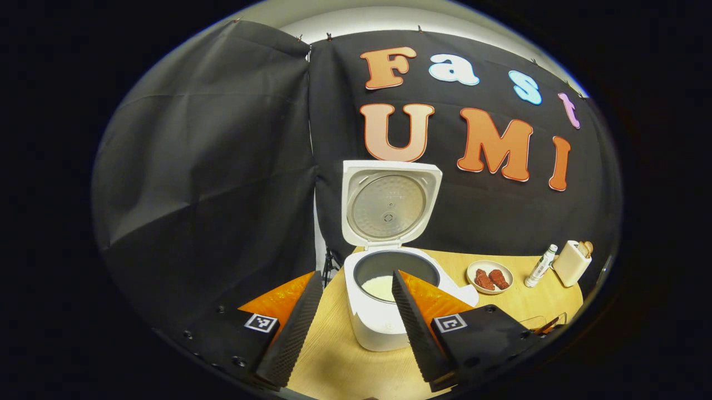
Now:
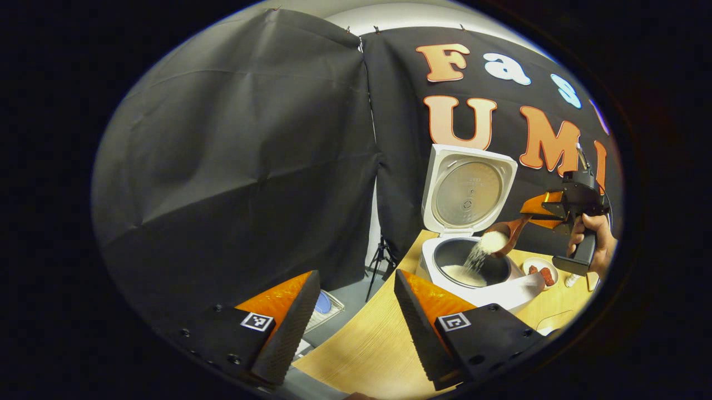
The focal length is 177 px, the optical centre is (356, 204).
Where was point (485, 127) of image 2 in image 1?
[420, 133]
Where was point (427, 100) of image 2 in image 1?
[363, 109]
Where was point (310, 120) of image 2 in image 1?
[240, 139]
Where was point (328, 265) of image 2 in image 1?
[273, 279]
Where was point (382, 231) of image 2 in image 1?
[327, 243]
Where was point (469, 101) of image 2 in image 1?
[406, 107]
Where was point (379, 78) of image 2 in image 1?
[319, 88]
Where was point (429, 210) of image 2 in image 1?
[347, 226]
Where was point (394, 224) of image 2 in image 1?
[335, 236]
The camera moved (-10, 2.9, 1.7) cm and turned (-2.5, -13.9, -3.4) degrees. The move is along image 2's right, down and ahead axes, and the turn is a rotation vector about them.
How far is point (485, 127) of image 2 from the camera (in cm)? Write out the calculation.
Same point in image 1: (420, 133)
Lens distortion: too large to triangulate
Depth ≈ 53.3 cm
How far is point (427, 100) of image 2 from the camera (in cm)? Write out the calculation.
Same point in image 1: (363, 109)
Lens distortion: too large to triangulate
Depth ≈ 66.8 cm
